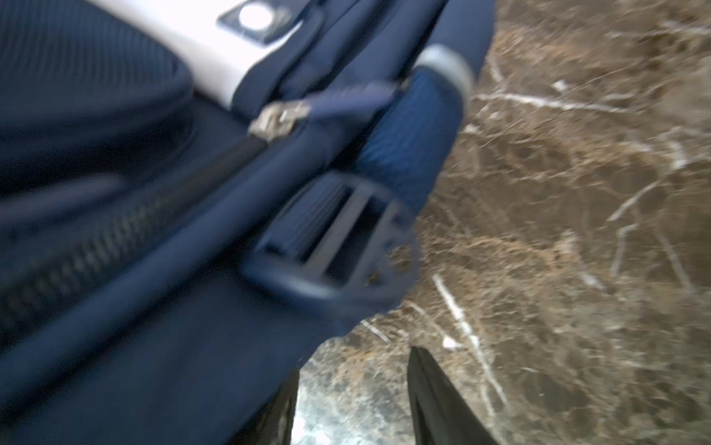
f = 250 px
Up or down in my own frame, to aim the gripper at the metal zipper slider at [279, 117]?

The gripper should go up.

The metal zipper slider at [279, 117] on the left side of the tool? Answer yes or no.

Yes.

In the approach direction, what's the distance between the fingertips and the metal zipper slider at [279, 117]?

It's 0.6 inches.

